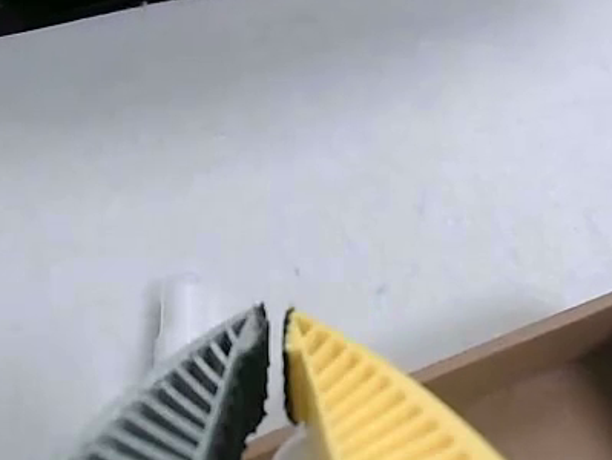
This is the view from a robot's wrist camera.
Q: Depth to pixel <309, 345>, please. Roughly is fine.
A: 12 cm.
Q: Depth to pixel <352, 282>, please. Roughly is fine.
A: 28 cm.
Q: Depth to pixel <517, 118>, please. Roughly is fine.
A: 31 cm.
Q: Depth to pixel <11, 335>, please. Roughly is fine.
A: 27 cm.
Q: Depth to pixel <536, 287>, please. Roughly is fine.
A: 27 cm.
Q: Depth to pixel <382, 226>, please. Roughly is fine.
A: 29 cm.
